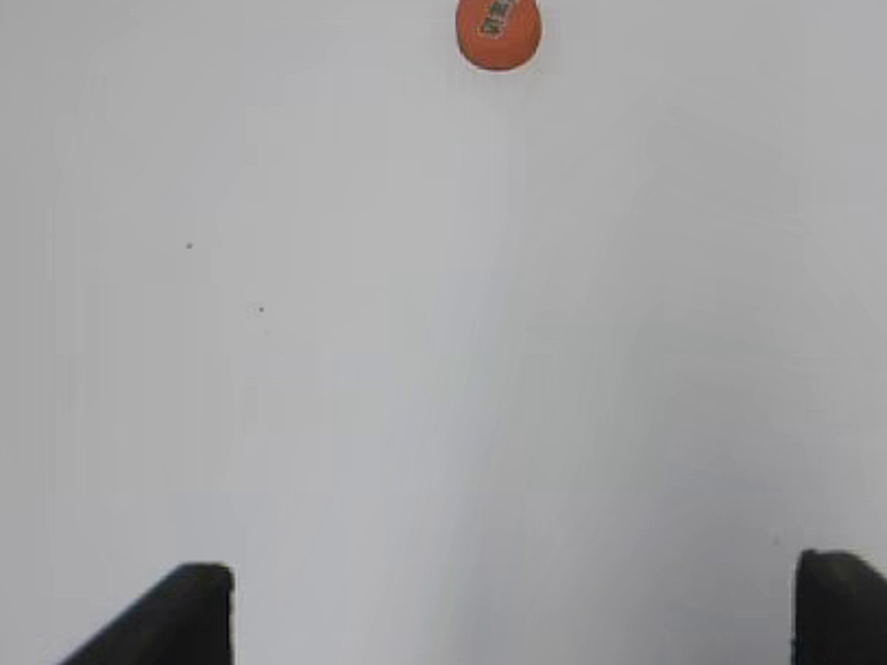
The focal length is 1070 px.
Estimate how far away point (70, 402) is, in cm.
31.8
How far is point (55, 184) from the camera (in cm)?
34.4
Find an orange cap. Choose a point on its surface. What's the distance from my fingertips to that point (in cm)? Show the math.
Where the fingertips would meet: pixel (519, 642), depth ~ 12.1 cm
Orange cap: pixel (497, 11), depth ~ 35.1 cm
Forward = object depth - fingertip depth = 35.1 - 12.1 = 23.0 cm
Right of the fingertips ~ -0.9 cm
Down from the fingertips ~ -15.8 cm
Straight-line distance = sqrt(forward**2 + right**2 + down**2) = sqrt(23.0**2 + (-0.9)**2 + (-15.8)**2) = 27.9 cm
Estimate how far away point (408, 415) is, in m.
0.319
